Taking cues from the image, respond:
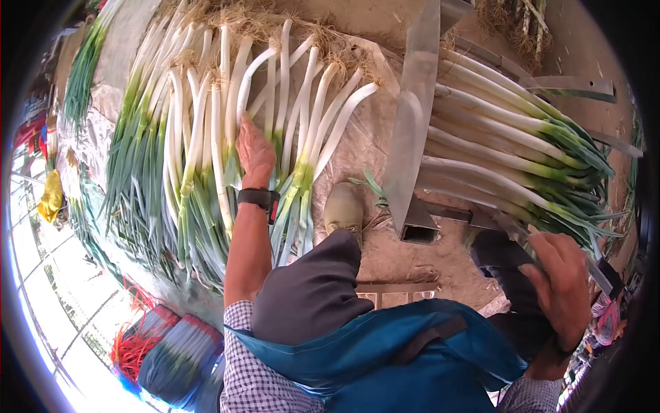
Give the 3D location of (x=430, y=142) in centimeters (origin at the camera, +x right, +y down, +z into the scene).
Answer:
(14.6, -9.1, 27.0)

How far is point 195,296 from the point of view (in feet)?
2.743

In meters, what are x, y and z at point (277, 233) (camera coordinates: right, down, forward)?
(-0.143, 0.078, 0.569)

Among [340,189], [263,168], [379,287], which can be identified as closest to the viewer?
[263,168]

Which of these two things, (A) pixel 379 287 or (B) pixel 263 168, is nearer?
(B) pixel 263 168

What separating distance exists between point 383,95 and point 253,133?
12.93 inches

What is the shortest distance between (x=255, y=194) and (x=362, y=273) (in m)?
0.470

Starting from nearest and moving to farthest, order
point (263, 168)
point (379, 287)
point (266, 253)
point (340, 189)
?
point (266, 253) < point (263, 168) < point (340, 189) < point (379, 287)

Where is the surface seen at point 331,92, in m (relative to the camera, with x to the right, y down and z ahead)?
(0.005, -0.283, 0.478)

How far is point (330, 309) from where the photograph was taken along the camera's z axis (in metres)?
0.199

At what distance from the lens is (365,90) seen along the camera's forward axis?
16.42 inches

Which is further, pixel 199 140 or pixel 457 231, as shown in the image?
pixel 457 231

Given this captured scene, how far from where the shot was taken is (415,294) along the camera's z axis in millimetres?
691

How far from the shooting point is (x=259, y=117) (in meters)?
0.502

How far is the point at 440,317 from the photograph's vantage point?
0.871ft

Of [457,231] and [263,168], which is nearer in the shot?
[263,168]

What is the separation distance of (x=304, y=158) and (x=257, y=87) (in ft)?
0.716

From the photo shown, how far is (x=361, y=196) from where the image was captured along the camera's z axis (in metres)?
0.557

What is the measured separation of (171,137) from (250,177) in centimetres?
27.9

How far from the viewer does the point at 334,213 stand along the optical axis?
22.01 inches

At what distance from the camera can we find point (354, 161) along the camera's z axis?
535mm

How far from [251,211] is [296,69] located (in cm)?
37.4

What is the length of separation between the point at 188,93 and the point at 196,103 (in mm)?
77
